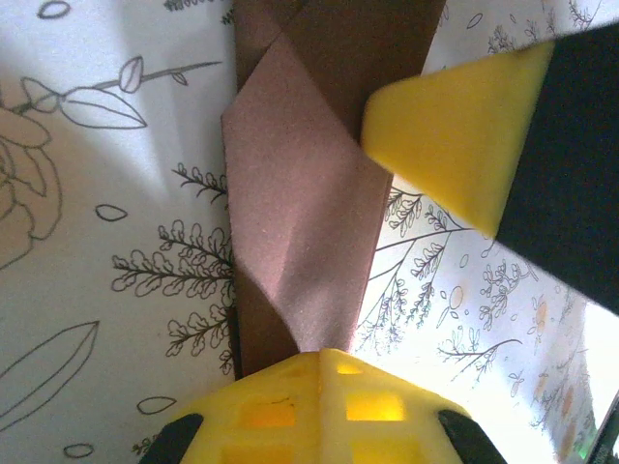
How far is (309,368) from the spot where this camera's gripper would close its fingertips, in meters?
0.014

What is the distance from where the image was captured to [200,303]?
7.4 cm

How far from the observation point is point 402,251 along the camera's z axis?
0.114m

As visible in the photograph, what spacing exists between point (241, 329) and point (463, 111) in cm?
6.2

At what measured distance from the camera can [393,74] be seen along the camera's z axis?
0.096 meters

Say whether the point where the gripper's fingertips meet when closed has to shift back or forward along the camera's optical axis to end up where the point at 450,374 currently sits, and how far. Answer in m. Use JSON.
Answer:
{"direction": "forward", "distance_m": 0.050}

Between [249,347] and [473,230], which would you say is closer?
[249,347]

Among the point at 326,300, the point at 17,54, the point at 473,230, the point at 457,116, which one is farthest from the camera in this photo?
the point at 473,230

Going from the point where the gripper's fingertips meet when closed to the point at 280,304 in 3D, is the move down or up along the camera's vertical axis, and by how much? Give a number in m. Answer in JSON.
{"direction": "up", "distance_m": 0.018}

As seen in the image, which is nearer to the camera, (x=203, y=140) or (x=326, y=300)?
(x=203, y=140)

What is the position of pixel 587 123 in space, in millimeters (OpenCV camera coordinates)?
(45, -18, 61)

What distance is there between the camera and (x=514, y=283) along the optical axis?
17.2 cm

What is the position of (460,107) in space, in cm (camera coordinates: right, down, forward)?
(2.8, -2.4, 7.2)

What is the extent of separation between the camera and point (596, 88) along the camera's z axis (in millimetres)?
60

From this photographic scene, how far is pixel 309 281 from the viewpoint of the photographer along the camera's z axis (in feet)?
0.294

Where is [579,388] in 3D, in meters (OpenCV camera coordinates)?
(0.196, 0.114, 0.274)

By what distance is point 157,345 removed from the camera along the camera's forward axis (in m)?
0.070

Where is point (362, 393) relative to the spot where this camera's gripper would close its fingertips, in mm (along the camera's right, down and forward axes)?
(8, -4, -22)

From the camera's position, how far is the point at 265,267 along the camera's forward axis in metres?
0.081

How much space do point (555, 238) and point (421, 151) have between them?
0.099 ft

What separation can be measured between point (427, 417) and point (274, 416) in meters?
0.030

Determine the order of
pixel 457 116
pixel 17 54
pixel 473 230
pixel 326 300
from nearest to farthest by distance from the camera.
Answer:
pixel 17 54
pixel 457 116
pixel 326 300
pixel 473 230

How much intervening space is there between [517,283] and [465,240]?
5.9 centimetres

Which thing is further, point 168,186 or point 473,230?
point 473,230

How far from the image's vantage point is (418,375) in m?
0.129
